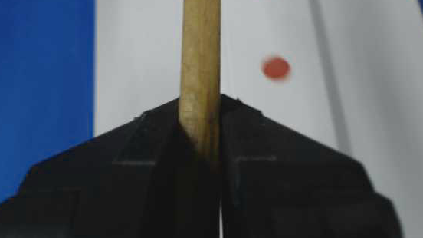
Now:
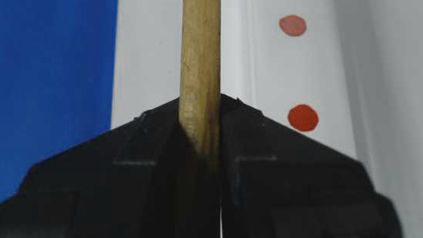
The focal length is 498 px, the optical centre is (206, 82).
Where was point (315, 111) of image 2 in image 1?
[286, 62]
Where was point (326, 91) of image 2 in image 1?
[296, 42]
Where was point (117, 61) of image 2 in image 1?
[97, 26]
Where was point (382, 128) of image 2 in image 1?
[351, 77]
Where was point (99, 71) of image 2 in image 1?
[79, 36]
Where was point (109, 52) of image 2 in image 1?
[88, 19]
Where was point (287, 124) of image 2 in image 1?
[259, 74]
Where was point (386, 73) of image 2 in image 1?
[354, 27]
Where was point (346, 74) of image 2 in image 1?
[316, 30]
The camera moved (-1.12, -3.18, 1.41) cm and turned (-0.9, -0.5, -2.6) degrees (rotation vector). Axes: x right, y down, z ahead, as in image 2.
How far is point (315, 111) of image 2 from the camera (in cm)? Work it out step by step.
Same point in image 1: (286, 62)
Lens distortion: small
Corrected for the turn = (286, 62) rotated by (0.9, 0.5, 2.6) degrees = (292, 58)
Shift in y = 58 - 111 = -53 px
Pixels from centre = 58 - 82 = -24 px
Depth = (focal length · move down - pixels from centre · move ahead) / shift = (498 · (-3.18) - (-24) · 1.41) / (-53) = (-1583.64 - (-33.84)) / (-53) = -1549.8 / (-53) = 29.2 cm
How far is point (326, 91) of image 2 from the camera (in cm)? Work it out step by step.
Same point in image 1: (296, 42)
Lens distortion: small
Corrected for the turn = (296, 42) rotated by (0.9, 0.5, 2.6) degrees = (303, 38)
Shift in y = 38 - 91 = -53 px
Pixels from centre = 38 - 82 = -44 px
Depth = (focal length · move down - pixels from centre · move ahead) / shift = (498 · (-3.18) - (-44) · 1.41) / (-53) = (-1583.64 - (-62.04)) / (-53) = -1521.6 / (-53) = 28.7 cm
